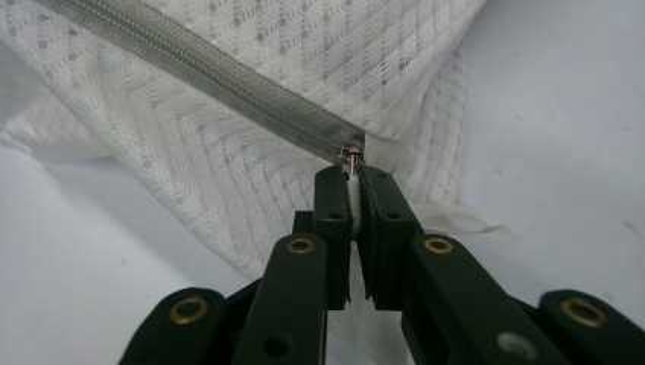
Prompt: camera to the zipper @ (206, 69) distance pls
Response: About 125 mm.

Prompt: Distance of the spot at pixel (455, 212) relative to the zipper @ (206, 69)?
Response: My estimate is 110 mm.

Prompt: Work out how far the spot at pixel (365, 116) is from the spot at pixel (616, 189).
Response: I get 102 mm.

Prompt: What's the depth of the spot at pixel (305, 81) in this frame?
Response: Around 113 mm.

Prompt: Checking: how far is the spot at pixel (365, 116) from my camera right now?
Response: About 111 mm.

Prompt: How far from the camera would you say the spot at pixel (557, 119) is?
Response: 136 mm or so.

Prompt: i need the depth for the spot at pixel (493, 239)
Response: Around 125 mm.

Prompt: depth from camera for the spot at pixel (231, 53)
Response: Its depth is about 119 mm.

